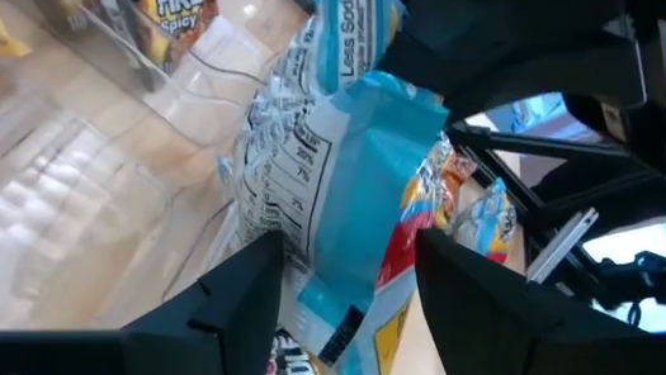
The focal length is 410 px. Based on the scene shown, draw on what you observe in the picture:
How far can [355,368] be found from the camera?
0.123 meters

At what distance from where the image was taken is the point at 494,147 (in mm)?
617

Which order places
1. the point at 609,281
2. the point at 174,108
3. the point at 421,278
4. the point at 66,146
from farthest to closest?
the point at 609,281 > the point at 174,108 > the point at 66,146 > the point at 421,278

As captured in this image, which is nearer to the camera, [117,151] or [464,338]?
[464,338]

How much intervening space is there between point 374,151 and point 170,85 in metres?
0.297

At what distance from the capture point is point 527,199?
0.711m

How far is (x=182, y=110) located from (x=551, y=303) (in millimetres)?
327

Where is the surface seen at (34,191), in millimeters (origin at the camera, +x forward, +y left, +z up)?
(243, 186, -3)

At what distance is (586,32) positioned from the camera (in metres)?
0.119

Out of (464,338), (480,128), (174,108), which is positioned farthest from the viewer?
(480,128)

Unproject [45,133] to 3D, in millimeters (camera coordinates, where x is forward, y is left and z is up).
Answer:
(258, 191, 36)

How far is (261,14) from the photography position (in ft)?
1.498

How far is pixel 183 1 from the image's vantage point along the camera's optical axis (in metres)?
0.308

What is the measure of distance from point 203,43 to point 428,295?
360 mm

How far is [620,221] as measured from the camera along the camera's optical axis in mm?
638

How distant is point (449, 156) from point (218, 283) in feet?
1.594

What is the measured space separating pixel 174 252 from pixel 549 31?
264mm

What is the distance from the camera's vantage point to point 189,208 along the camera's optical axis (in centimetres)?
31.2

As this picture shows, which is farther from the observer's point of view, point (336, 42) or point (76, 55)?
point (76, 55)

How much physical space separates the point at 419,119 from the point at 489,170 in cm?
61.3

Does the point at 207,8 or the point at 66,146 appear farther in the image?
the point at 207,8

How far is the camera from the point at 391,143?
9.6 cm

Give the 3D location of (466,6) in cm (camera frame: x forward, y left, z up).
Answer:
(12.4, -4.0, 5.4)
